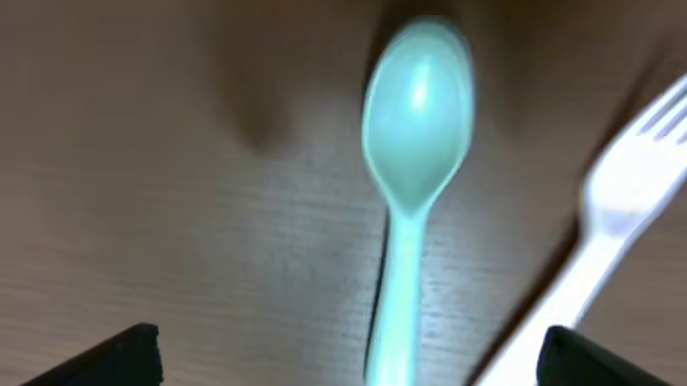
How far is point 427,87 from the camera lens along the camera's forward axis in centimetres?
11.6

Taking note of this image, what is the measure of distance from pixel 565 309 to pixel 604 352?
3.04 inches

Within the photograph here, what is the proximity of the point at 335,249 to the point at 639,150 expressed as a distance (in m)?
0.102

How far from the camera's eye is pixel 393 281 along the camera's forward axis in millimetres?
145

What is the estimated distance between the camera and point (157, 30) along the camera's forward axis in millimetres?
123

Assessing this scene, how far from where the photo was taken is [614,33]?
0.114 metres

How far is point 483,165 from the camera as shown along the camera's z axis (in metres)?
0.133

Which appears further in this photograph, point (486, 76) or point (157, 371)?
point (486, 76)

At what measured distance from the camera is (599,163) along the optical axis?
0.422 ft

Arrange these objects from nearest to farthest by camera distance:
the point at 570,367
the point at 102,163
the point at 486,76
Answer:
the point at 570,367 < the point at 486,76 < the point at 102,163

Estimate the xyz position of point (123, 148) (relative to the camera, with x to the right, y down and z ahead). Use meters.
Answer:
(-0.076, -0.015, 0.140)

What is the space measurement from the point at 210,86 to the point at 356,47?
47 mm

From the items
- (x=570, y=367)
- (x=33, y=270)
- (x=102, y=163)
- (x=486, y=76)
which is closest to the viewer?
(x=570, y=367)

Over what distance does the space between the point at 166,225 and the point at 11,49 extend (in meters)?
0.073

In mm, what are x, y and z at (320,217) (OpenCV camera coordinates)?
(-8, 9, 145)

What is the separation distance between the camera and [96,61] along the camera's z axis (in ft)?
0.422

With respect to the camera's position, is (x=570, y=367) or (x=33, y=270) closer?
(x=570, y=367)

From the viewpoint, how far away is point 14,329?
18.1 centimetres

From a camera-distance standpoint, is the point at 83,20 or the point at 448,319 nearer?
the point at 83,20

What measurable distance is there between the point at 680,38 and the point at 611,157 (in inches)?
1.40

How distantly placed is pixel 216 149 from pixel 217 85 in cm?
2.1

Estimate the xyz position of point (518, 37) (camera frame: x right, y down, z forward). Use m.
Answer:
(0.049, -0.044, 0.116)

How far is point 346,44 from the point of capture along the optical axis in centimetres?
12.1
